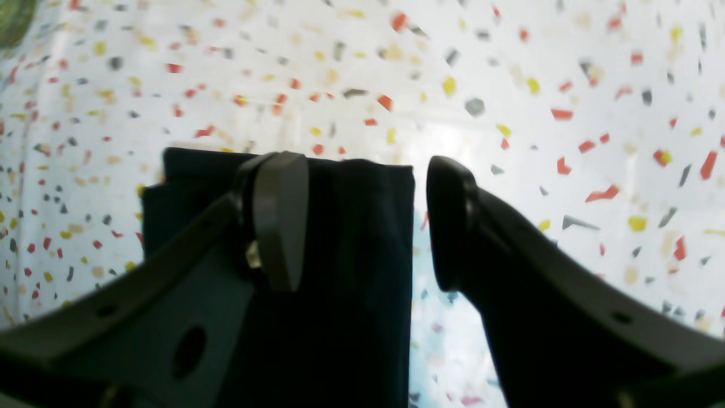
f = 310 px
1. Give me the range from the camera to the spot at pixel (666, 67).
1) 0.197 metres
2) 0.282 metres
3) 0.137 metres
1
2. The spot at pixel (267, 22) vs the spot at pixel (574, 227): is the first one farther from the camera?
1) No
2) Yes
2
3. Depth of the spot at pixel (191, 258) from the viewer?
1) 0.031 metres
2) 0.069 metres
3) 0.047 metres
2
4. Distance between the spot at pixel (191, 258) and the spot at pixel (644, 58) please
1) 0.277 metres
2) 0.598 metres
3) 0.407 metres
1
5. What is the distance between the camera and the spot at pixel (523, 208)?
1) 0.216 metres
2) 0.369 metres
1
6. what is distance of the spot at pixel (491, 35) to the camera
1) 0.456 metres
2) 0.214 metres
2
7. From this vantage point, how far off is the spot at pixel (644, 58)?
1) 0.109 metres
2) 0.360 metres
3) 0.060 metres
4) 0.198 metres
4
